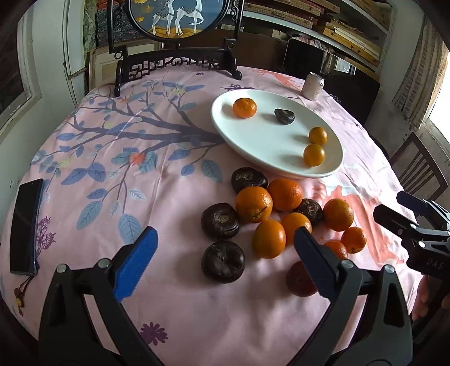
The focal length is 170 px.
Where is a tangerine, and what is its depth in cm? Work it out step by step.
Position in the image: (253, 201)
Opposite edges: (236, 204), (272, 204)
Apparent size = 272 − 236 = 36 px
Physical size ≈ 3.8 cm
Distance from the camera = focal length × physical size ÷ apparent size = 170 × 3.8 ÷ 36 = 17.9 cm
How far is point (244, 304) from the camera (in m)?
0.13
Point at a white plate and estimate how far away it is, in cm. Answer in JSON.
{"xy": [272, 145], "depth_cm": 27.8}
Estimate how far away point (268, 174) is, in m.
0.24
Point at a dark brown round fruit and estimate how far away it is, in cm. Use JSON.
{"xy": [299, 282], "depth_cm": 13.0}
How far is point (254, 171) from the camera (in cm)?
21.9
